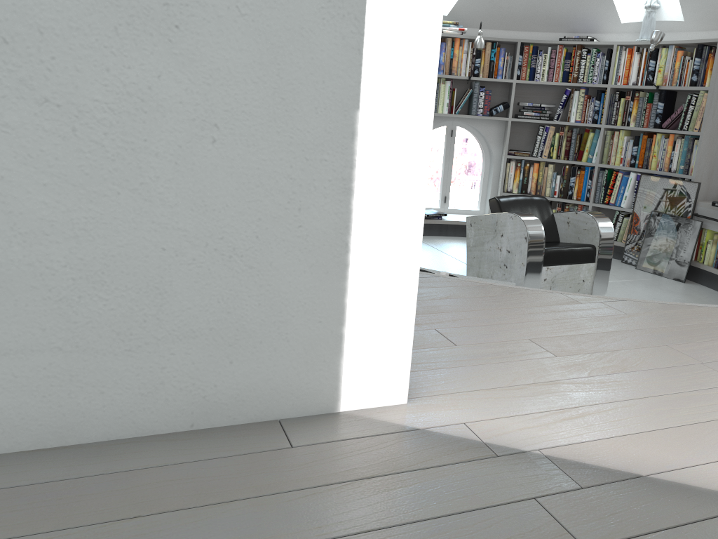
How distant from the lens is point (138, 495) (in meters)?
1.01

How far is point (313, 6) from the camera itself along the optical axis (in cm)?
111

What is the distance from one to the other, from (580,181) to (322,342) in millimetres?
5597

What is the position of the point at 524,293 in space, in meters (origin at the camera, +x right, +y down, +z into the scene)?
(0.61, 0.16, 2.30)

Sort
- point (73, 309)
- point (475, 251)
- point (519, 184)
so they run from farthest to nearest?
point (519, 184), point (475, 251), point (73, 309)

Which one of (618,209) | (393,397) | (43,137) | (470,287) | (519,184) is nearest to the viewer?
(43,137)

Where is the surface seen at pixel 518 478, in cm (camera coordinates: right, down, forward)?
(29, 42, 113)

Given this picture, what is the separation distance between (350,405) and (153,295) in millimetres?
483

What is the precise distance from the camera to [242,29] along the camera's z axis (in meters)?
1.08

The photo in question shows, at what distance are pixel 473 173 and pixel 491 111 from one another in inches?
1096

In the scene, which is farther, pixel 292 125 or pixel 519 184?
pixel 519 184

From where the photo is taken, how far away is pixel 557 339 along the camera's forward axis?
1.85m

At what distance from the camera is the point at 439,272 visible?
3.01 meters

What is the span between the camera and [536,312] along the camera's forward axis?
2.09 meters

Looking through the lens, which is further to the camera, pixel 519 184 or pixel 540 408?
pixel 519 184

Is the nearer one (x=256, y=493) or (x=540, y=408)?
(x=256, y=493)

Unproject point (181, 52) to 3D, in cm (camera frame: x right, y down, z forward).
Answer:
(-30, -34, 105)

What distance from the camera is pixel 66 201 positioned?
1042 millimetres

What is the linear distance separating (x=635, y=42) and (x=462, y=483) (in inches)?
226

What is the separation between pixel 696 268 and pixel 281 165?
5286mm

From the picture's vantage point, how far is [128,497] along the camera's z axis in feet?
3.30

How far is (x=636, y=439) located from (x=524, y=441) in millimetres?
246

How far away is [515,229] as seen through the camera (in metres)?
4.31
